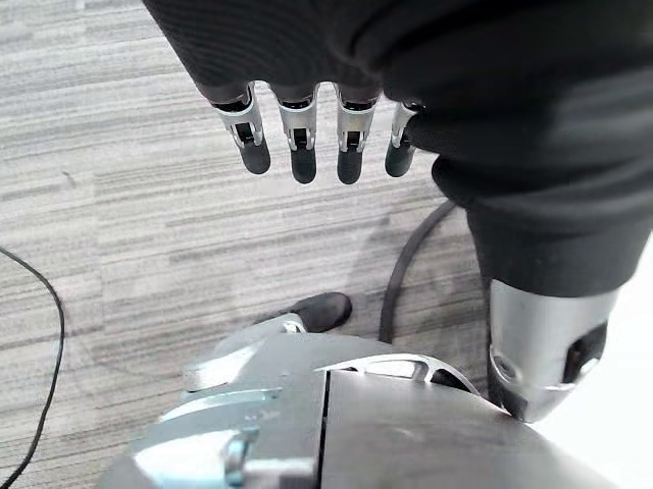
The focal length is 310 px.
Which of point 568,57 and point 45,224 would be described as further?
point 45,224

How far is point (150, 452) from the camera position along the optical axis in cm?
8.8

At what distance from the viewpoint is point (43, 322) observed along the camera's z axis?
49.3 centimetres

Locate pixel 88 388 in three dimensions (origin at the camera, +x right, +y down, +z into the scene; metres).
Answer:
(-0.387, 0.211, 0.479)

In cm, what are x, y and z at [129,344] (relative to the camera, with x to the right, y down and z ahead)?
(-33.5, 14.8, 49.9)

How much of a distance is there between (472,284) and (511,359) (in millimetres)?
521

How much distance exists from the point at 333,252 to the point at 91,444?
475 mm

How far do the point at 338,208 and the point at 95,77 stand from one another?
0.521 metres

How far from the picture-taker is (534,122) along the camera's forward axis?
1.55 inches

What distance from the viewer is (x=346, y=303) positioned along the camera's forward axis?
528 mm

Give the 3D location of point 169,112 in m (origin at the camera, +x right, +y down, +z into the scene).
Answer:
(-0.315, -0.267, 0.585)

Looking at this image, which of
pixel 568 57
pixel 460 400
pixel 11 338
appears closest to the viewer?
pixel 568 57

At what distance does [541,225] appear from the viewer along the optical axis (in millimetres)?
46

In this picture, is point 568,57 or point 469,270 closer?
point 568,57

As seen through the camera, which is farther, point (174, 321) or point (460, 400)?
point (174, 321)

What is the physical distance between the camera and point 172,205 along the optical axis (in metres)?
0.552

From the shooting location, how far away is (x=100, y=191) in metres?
0.548

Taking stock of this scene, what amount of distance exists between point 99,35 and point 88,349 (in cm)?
59.0

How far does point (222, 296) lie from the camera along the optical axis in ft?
1.719

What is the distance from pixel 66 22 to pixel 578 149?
89.6cm

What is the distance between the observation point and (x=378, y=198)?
1.893ft

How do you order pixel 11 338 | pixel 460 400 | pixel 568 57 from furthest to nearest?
pixel 11 338 → pixel 460 400 → pixel 568 57

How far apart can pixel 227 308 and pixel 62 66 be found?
556mm
